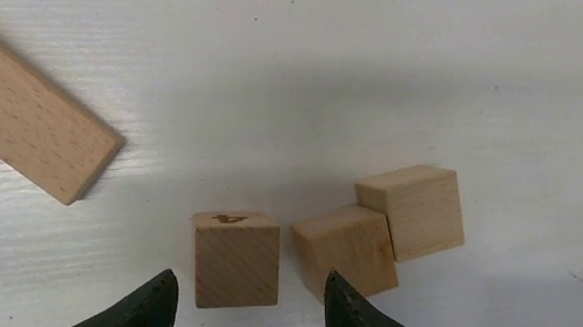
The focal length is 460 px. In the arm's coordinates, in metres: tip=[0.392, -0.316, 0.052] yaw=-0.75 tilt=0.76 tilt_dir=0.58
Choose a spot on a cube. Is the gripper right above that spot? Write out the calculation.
Cube: at (236, 245)
Going straight down, the gripper lands at: (241, 267)
Offset right in the picture ≈ -0.002 m
Offset up in the picture ≈ 0.008 m
Picture right, in the arm's axes = (cos(yaw), sin(yaw)) = (cos(-0.75), sin(-0.75)) = (0.732, -0.682)
Picture up, in the arm's axes = (-sin(yaw), cos(yaw)) = (0.682, 0.732)
Move = offset right × picture right + offset up × picture up = -0.002 × (0.732, -0.682) + 0.008 × (0.682, 0.732) = (0.004, 0.007) m
Target = tip + move = (0.392, -0.316) + (0.004, 0.007) = (0.396, -0.309) m
Length of the move = √(0.004² + 0.007²) = 0.008 m
Lined up (within 0.02 m)? 0.008 < 0.02, so yes
